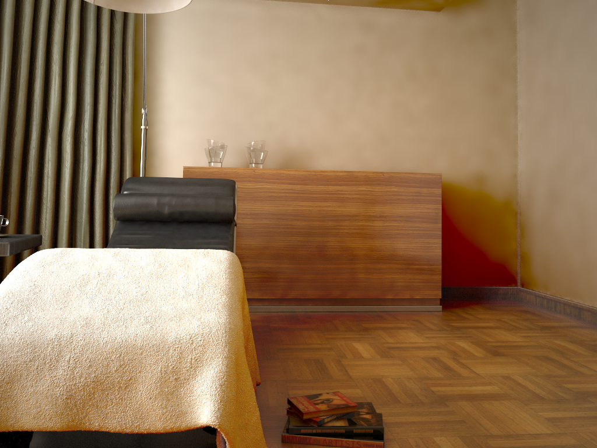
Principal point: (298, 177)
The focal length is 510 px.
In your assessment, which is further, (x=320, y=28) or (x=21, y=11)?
(x=320, y=28)

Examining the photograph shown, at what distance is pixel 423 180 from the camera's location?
133 inches

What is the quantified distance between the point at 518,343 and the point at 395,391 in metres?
1.03

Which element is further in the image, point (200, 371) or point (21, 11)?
point (21, 11)

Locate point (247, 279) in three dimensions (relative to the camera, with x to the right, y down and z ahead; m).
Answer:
(-0.32, 0.63, 3.20)

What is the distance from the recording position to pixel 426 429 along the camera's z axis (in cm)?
152

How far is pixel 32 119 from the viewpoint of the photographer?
2950 mm

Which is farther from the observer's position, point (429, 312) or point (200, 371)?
point (429, 312)

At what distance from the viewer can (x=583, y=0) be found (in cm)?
323

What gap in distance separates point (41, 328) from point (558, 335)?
2.59m

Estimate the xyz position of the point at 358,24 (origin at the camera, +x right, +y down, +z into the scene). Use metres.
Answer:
(0.45, -1.14, 3.84)

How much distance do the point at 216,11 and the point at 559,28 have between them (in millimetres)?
2378

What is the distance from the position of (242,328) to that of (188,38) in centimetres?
288

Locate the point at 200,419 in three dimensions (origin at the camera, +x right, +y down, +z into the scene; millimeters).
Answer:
(-200, 493, 1052)

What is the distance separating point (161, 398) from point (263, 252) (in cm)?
216

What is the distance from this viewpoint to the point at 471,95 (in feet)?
12.9

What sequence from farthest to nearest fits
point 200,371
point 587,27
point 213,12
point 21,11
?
point 213,12 > point 587,27 > point 21,11 > point 200,371

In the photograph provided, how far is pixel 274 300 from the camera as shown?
128 inches

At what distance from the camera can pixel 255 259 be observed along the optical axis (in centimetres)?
321

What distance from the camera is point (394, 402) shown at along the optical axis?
5.70 ft

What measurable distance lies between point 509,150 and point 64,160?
3126mm

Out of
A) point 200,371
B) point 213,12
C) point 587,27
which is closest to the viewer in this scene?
point 200,371

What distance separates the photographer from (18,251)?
176 cm
